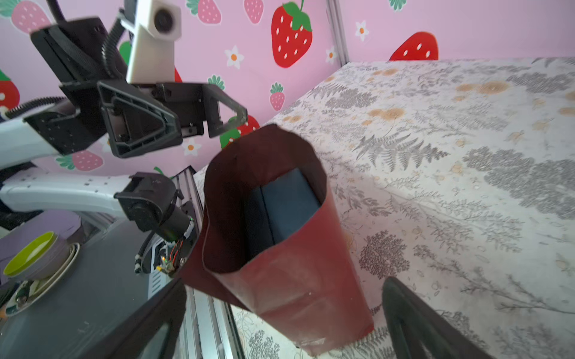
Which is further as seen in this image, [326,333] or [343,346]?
[343,346]

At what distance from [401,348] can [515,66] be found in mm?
589

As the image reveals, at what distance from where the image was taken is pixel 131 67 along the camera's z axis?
21.0cm

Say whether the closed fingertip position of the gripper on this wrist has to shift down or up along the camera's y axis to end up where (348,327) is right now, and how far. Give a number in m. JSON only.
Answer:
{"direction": "down", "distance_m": 0.078}

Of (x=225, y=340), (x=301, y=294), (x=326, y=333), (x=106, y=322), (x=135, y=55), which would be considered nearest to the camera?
(x=301, y=294)

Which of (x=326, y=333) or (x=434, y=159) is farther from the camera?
(x=434, y=159)

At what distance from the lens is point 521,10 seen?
0.403m

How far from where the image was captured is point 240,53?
2.161 feet

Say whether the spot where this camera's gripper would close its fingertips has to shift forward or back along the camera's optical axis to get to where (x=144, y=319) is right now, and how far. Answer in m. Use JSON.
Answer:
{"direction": "back", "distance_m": 0.026}

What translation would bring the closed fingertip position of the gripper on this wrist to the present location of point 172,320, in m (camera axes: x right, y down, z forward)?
(-0.046, 0.007, -0.010)

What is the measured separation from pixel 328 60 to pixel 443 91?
1.621ft

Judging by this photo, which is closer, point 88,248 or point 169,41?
point 169,41

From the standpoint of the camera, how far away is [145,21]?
0.191 metres

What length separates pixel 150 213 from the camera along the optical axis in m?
0.363

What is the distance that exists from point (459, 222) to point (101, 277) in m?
0.702

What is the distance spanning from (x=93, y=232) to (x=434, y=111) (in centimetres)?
98.6

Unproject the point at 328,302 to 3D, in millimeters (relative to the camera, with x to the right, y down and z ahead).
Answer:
(33, 89, 148)

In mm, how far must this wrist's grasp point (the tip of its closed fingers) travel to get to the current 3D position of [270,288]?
30

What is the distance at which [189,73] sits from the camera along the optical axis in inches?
24.20

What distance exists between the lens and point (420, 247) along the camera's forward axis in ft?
0.822

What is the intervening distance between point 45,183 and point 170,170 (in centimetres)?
35.1

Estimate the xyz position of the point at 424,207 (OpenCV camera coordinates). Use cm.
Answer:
(19.7, 4.3, 28.3)

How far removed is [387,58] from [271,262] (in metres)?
0.806

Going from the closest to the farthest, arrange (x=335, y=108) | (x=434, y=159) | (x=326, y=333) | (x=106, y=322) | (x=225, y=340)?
(x=326, y=333) → (x=225, y=340) → (x=434, y=159) → (x=106, y=322) → (x=335, y=108)

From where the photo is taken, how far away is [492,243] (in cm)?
22.5

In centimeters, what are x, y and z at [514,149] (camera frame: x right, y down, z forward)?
(33.1, -3.3, 28.8)

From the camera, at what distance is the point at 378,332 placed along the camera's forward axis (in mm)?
212
